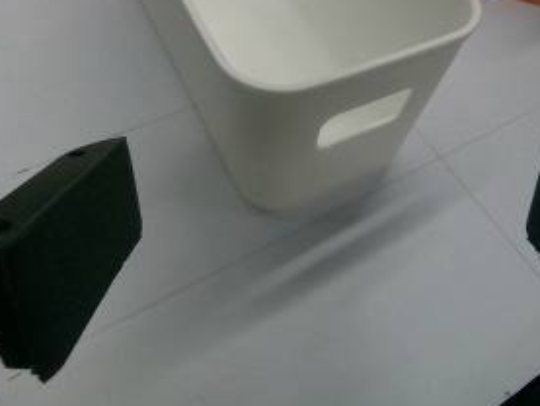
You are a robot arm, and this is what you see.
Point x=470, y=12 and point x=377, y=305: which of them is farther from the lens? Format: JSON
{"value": "point x=377, y=305"}
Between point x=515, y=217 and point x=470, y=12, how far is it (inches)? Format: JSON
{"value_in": 4.5}
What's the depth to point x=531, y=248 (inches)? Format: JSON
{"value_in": 7.9}
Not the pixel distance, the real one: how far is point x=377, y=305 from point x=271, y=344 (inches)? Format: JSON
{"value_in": 1.9}
